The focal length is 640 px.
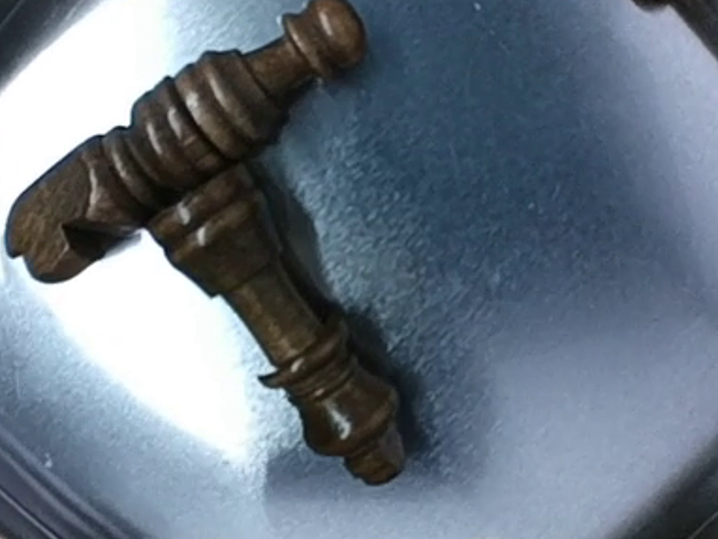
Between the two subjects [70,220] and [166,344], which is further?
[166,344]

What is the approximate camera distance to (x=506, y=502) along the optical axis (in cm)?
11.7

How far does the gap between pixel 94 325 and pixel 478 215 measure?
0.069 m

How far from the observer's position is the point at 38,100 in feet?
0.326

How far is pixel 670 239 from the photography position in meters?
0.107

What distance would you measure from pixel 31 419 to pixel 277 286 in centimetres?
6.0

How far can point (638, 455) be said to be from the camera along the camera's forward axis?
0.379ft

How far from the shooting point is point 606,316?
0.109 m

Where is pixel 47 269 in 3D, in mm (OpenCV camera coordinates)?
(-47, 0, 91)

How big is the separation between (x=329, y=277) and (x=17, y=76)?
6.5 centimetres

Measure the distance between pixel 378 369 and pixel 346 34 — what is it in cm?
5.6

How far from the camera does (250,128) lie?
0.288ft

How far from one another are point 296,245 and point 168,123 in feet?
0.100

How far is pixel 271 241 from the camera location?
9.4cm

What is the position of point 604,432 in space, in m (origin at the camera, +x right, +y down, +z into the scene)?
(0.047, 0.031, 0.114)

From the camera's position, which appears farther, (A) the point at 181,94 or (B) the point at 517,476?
(B) the point at 517,476

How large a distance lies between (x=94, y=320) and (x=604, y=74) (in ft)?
0.322

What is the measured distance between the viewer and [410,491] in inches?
4.57

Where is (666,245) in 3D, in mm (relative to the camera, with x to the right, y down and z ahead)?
(55, -4, 107)

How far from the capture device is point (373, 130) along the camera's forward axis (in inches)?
4.02
